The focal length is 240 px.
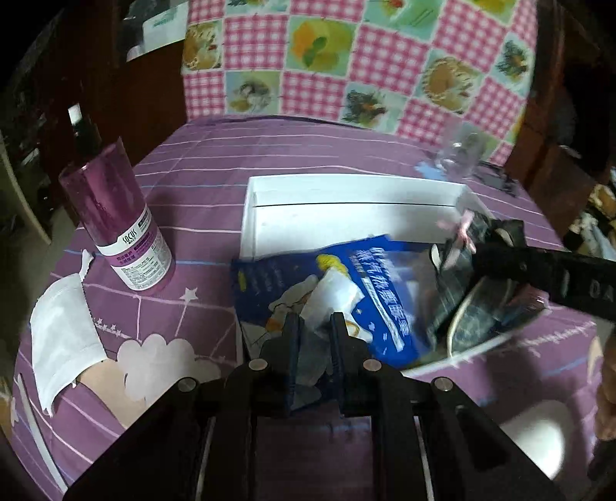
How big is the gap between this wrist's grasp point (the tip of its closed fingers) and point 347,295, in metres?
0.03

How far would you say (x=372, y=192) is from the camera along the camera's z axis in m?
0.25

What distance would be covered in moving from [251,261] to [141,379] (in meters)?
0.13

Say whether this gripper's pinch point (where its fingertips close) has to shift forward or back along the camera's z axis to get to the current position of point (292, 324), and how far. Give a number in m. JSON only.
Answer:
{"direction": "back", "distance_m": 0.024}

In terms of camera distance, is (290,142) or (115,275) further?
(290,142)

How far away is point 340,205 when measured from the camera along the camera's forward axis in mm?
256

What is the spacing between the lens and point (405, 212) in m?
0.26

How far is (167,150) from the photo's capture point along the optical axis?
0.36 meters

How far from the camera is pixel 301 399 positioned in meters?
0.11

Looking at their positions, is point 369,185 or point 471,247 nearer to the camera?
point 471,247

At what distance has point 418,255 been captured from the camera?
179mm

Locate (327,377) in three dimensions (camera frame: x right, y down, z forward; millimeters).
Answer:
(8, 64, 116)

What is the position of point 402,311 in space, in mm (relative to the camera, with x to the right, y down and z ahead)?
(57, 34, 141)

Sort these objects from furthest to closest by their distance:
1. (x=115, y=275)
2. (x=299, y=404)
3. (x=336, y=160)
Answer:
(x=336, y=160) → (x=115, y=275) → (x=299, y=404)

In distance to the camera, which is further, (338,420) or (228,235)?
(228,235)

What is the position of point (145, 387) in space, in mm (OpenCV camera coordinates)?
(-125, 96, 123)

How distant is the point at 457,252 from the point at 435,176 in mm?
274

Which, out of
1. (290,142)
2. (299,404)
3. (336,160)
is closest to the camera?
(299,404)

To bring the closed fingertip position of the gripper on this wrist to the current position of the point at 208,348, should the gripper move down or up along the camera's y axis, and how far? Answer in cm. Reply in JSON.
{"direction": "down", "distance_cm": 3.1}

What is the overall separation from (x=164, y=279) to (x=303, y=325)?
0.14 metres

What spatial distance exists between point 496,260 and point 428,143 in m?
0.43

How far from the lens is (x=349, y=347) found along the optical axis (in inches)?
3.58

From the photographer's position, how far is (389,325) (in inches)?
5.22

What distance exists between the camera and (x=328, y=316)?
0.13m

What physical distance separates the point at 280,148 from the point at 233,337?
30.3 centimetres

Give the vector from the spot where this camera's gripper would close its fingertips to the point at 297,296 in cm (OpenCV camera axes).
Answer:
(-0.9, -1.3, 0.6)

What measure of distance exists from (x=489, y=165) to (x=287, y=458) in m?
0.61
